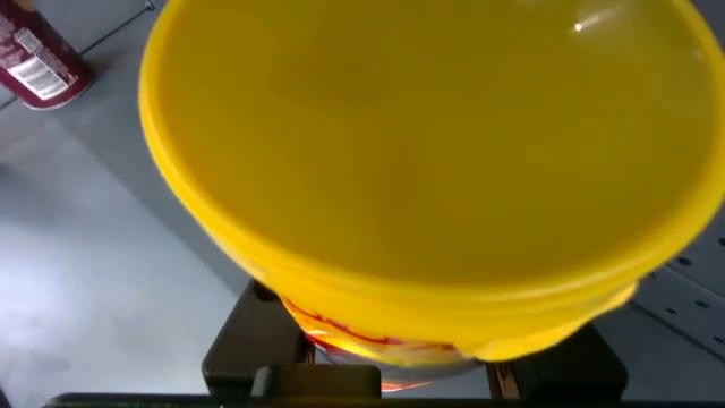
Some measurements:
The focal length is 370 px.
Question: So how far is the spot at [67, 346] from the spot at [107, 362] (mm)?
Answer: Roughly 32 mm

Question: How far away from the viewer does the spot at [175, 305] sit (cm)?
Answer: Roughly 24.8 cm

